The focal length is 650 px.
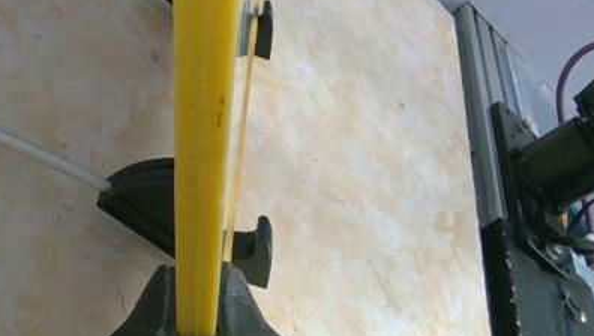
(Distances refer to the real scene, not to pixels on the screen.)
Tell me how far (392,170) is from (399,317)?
11.8 centimetres

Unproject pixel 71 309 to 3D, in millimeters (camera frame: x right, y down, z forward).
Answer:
(-76, 48, 207)

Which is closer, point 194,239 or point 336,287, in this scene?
point 194,239

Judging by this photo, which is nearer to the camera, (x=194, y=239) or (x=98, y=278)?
(x=194, y=239)

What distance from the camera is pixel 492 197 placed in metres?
0.541

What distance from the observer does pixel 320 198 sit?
0.359 meters

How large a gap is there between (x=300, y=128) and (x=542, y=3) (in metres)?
0.570

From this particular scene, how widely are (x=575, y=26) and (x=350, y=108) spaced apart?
52.6 centimetres

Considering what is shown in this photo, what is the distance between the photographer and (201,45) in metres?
0.067

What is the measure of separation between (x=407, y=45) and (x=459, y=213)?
189 mm

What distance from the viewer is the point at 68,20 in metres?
0.286

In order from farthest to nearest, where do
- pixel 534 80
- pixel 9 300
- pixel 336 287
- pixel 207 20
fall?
pixel 534 80
pixel 336 287
pixel 9 300
pixel 207 20

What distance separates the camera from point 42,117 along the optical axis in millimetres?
243

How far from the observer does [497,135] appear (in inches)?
24.20

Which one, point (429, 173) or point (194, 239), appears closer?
point (194, 239)

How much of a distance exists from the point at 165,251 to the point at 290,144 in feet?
0.444

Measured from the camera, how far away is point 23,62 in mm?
251

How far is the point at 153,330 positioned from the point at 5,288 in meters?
0.116

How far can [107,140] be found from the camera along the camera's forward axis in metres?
0.263

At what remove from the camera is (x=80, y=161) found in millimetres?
246

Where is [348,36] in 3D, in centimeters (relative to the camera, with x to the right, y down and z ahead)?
(3.7, -10.1, 51.7)

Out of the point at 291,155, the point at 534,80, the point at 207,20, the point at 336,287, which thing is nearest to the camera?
the point at 207,20

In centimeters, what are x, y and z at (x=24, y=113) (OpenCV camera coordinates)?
(-10.5, -2.1, 23.8)
